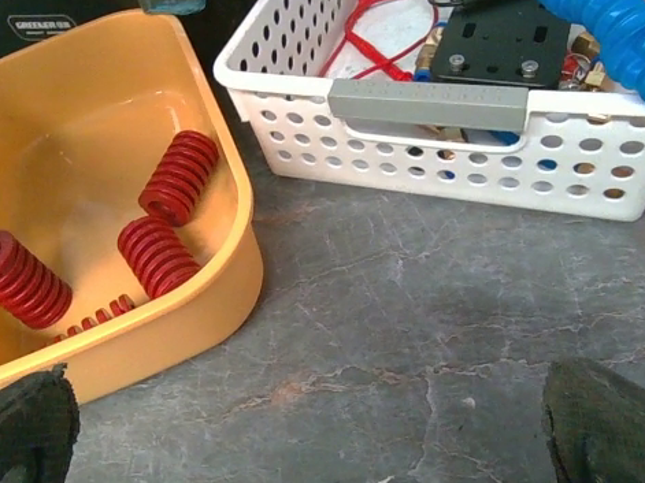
Tell me how far into the scene point x=151, y=112 sits, measured from the camera. Use a full sentence. The camera sees point x=151, y=112 at a depth of 366 millimeters.
Depth to point x=567, y=264, please. Use a full sentence. Along the camera's viewing axis, point x=567, y=264 is 251 millimeters out.
Is point x=515, y=479 less than 90 millimeters out from the lens? Reply YES or NO. NO
Measure the straight-line distance from point x=515, y=479 to point x=567, y=264. Use a full sentence. Measured point to point, point x=515, y=479 and point x=567, y=264 are 99 millimeters apart.
In this picture, how far from the camera is point x=448, y=242? Use a full sentence. From where the picture was taken, point x=448, y=242 is about 269 millimeters away.
What's the z-distance of point x=537, y=361 from the camera? Use a full sentence. The camera sees point x=537, y=361 at a depth of 229 millimeters.
In terms of distance to the camera, which is greater: point x=140, y=167 or point x=574, y=312? Use a full sentence. In terms of distance to the camera, between point x=140, y=167 and point x=574, y=312 the larger belongs to point x=140, y=167.
Could you tell me how far apart point x=448, y=242 and point x=537, y=361 really are? Use a full sentence. Point x=537, y=361 lies at a distance from point x=448, y=242 of about 69 millimeters.
